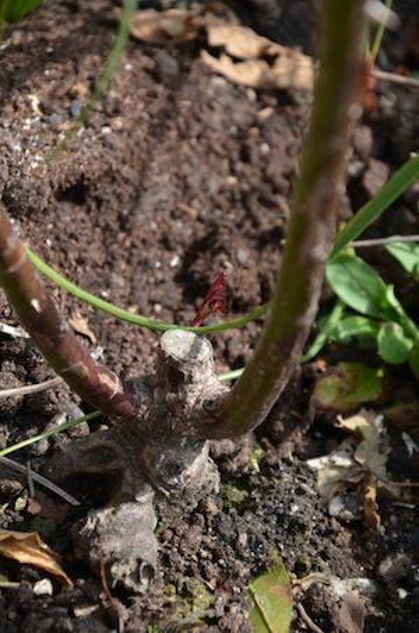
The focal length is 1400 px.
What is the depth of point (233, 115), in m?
0.556
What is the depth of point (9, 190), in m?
0.471
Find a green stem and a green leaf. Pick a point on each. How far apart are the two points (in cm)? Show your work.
Green stem: at (127, 313), depth ~ 40.8 cm
Green leaf: at (271, 601), depth ~ 41.7 cm
Difference in the image plane ~ 9.5 cm
Depth difference = 41.7 - 40.8 = 0.9 cm
Straight-line distance = sqrt(difference in the image plane**2 + depth difference**2) = sqrt(9.5**2 + 0.9**2) = 9.5 cm
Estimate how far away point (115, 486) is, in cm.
42.8
